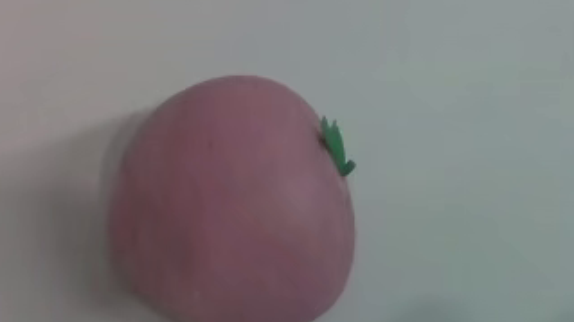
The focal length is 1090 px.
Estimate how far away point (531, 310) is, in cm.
31.8
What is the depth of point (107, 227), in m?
0.276
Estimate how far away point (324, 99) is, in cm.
31.9
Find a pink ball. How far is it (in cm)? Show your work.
Pixel: (231, 207)
Edges: (108, 207), (351, 207)
Apparent size = 351 - 108 = 243 px
Real size ~ 5.7 cm
Distance from the camera = focal length * real size / apparent size = 1090 * 5.7 / 243 = 25.6 cm
